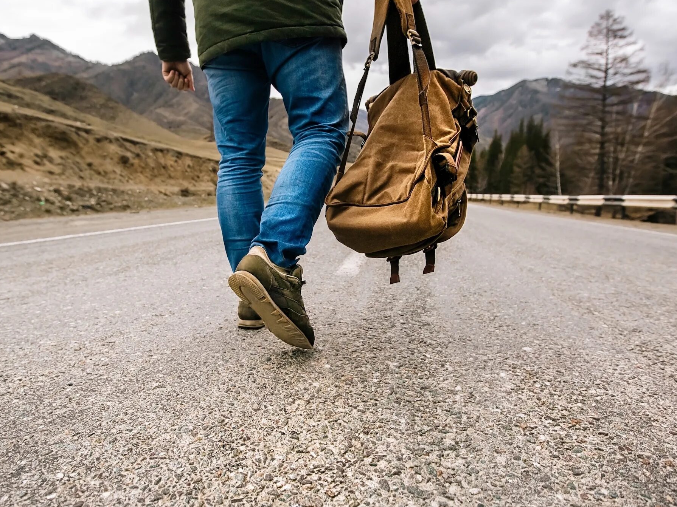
- the blue jeans est. width: 0.34 m
